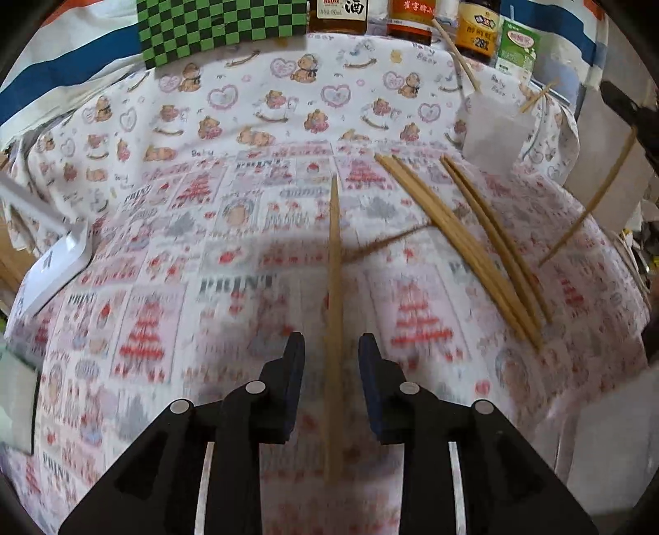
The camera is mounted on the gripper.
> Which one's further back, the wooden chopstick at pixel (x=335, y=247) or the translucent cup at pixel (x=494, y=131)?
the translucent cup
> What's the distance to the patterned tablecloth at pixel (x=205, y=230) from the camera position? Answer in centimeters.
18.9 centimetres
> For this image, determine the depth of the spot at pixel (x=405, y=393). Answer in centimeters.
6.8 centimetres
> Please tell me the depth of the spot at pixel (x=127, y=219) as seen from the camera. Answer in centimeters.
21.3 centimetres
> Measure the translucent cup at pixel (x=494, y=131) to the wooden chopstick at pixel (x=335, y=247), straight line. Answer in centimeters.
25.8 centimetres
